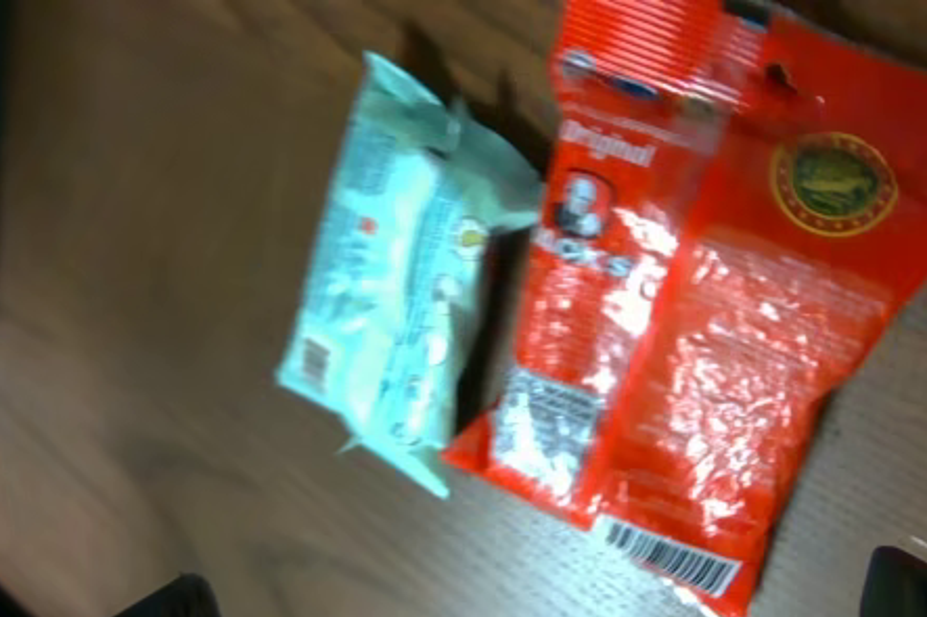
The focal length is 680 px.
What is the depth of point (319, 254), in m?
0.233
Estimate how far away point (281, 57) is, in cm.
25.4
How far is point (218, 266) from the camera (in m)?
0.291
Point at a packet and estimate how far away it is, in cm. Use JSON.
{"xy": [434, 189], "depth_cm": 20.2}
